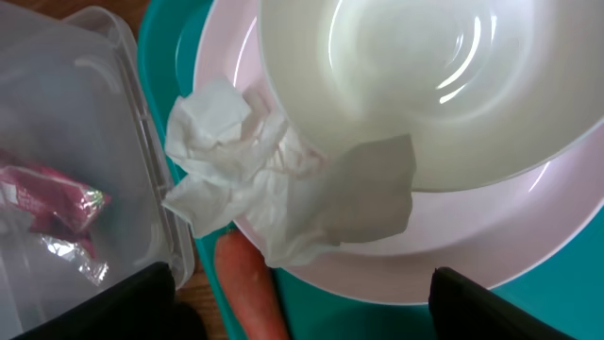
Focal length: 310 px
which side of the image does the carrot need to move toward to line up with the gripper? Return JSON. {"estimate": "right"}
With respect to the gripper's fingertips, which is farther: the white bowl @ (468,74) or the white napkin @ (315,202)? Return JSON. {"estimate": "white bowl"}
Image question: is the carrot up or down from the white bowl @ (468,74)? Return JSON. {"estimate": "down"}
